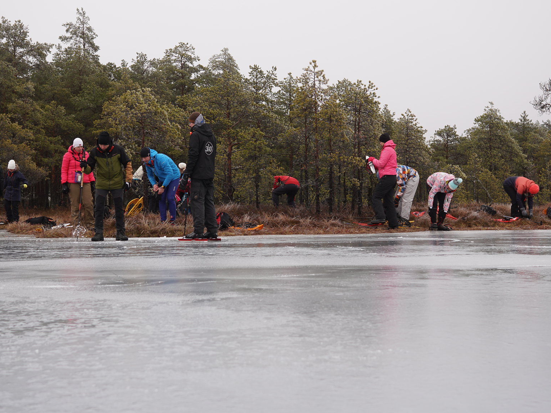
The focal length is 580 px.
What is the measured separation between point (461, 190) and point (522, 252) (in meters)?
56.9

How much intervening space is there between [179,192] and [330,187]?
9.02 meters

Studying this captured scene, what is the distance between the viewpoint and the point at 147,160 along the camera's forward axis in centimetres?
1517

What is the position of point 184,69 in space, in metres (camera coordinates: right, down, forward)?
(-8.92, -13.36, 56.14)

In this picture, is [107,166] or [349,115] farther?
[349,115]

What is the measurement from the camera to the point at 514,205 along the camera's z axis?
2124 cm

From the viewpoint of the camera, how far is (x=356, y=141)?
1025 inches

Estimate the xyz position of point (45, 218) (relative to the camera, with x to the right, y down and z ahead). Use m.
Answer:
(-6.63, 0.34, 16.40)

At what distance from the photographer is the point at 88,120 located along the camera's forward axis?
53817 mm

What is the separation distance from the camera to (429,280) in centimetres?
602

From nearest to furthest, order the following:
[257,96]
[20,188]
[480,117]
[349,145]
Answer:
[20,188] → [349,145] → [257,96] → [480,117]

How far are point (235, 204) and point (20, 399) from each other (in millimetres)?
18367

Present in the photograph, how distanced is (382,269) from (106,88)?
52.2 m

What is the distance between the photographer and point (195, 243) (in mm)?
11286

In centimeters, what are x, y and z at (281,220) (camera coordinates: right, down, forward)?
(17, 43, 1770)

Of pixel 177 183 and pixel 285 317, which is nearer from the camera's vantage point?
pixel 285 317

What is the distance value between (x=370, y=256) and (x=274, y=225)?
28.8ft

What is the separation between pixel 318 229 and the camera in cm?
1685

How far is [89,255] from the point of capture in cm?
865

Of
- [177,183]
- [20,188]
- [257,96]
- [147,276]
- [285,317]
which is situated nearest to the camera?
[285,317]

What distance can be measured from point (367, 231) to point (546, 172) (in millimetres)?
71335

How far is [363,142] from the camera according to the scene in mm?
26227

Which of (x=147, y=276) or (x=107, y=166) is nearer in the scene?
(x=147, y=276)
